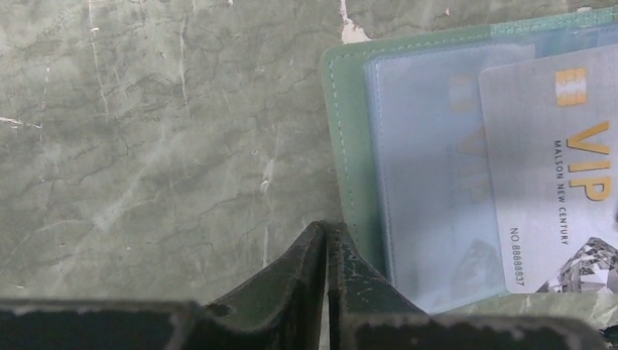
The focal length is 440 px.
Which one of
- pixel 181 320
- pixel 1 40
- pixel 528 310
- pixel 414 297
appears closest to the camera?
pixel 181 320

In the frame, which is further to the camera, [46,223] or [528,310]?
[528,310]

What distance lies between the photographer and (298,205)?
14.9 cm

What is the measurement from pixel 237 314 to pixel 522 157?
0.111 meters

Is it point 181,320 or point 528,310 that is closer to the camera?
point 181,320

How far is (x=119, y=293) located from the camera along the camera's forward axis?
0.150 metres

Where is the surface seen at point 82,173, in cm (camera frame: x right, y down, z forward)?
(-6.9, 0.0, 13.8)

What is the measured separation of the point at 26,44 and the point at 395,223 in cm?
12.2

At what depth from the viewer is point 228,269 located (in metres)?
0.152

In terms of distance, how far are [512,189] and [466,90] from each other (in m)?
0.038

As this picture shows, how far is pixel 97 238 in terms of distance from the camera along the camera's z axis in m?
0.144

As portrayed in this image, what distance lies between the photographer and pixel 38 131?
0.134 m

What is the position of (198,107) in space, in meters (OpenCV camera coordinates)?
(-0.034, -0.021, 0.137)

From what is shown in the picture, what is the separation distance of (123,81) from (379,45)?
0.078 meters

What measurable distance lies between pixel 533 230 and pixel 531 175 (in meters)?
0.020

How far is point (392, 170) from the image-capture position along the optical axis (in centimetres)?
14.3

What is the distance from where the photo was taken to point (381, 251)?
5.91 inches

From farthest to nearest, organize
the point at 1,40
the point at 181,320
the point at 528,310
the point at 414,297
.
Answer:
the point at 528,310
the point at 414,297
the point at 1,40
the point at 181,320

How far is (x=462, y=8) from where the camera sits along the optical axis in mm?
138

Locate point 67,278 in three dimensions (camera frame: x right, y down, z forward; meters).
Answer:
(-0.078, 0.034, 0.147)

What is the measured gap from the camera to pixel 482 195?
0.145 metres

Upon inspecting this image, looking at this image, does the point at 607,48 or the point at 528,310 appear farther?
the point at 528,310

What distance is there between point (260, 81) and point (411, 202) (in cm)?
6.3
